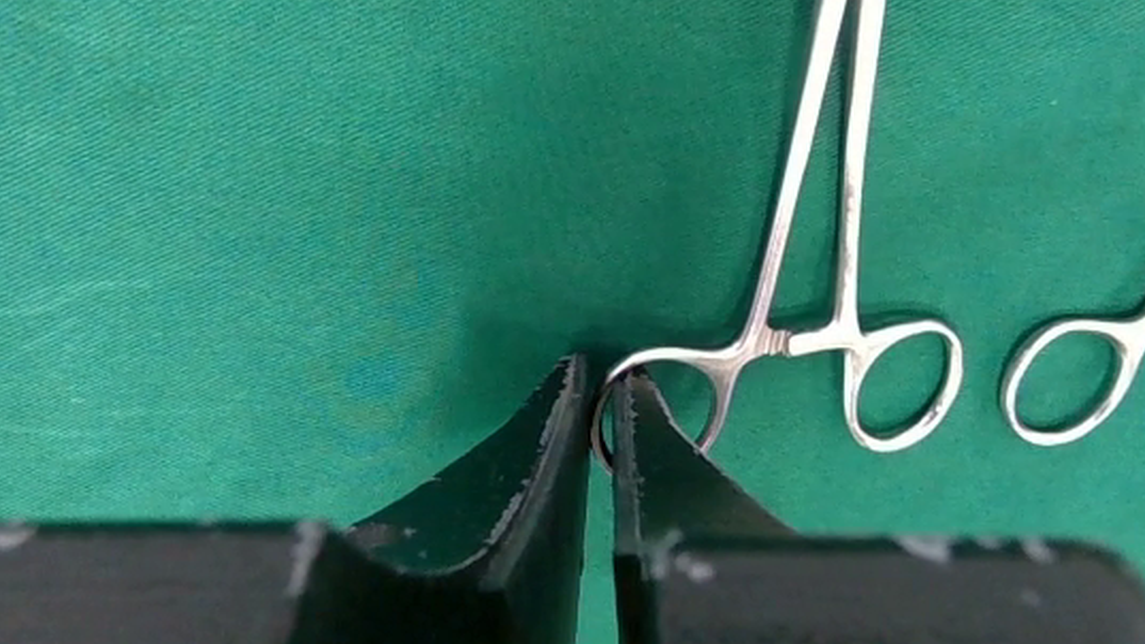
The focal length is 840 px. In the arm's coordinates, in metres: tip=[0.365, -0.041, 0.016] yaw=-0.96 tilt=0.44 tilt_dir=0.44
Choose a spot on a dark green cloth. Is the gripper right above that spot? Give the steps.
Dark green cloth: pixel (376, 73)
Going straight down, the gripper lands at: (607, 376)
Gap right in the image ≈ -0.033 m
Gap up in the image ≈ 0.055 m
Image right, in the arm's axes = (cos(yaw), sin(yaw)) = (cos(-0.96), sin(-0.96)) = (0.574, -0.819)
Image up, in the arm's axes = (-sin(yaw), cos(yaw)) = (0.819, 0.574)
Move = gap right × image right + gap up × image up = -0.033 × (0.574, -0.819) + 0.055 × (0.819, 0.574) = (0.026, 0.059) m
New position = tip + move = (0.365, -0.041) + (0.026, 0.059) = (0.391, 0.018) m
Distance to move = √(0.026² + 0.059²) = 0.064 m
Lined up (within 0.02 m)? 0.064 ≥ 0.02, so no
